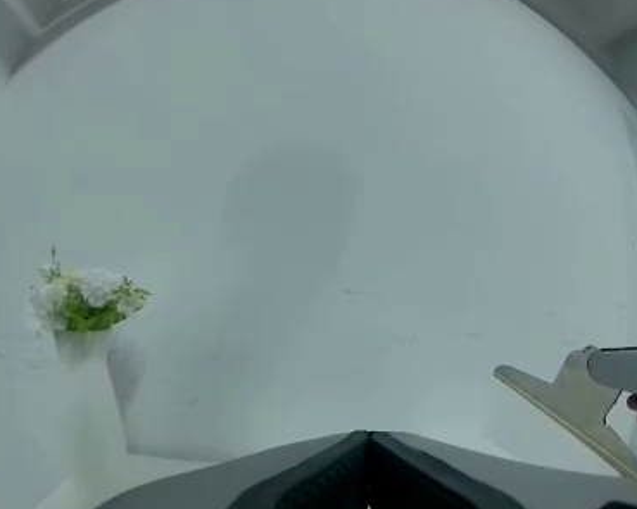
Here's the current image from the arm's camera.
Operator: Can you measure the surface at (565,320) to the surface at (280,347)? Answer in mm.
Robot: Around 743 millimeters, point to point.
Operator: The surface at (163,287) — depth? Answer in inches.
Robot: Close to 16.6 inches.
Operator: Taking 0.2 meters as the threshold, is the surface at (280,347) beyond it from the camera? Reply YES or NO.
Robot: YES
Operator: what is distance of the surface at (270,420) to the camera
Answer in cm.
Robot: 39.4 centimeters or so.
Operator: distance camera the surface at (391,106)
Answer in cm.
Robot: The depth is 53.7 centimeters.
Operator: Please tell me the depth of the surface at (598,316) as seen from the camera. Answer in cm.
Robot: Maybe 52.6 centimeters.
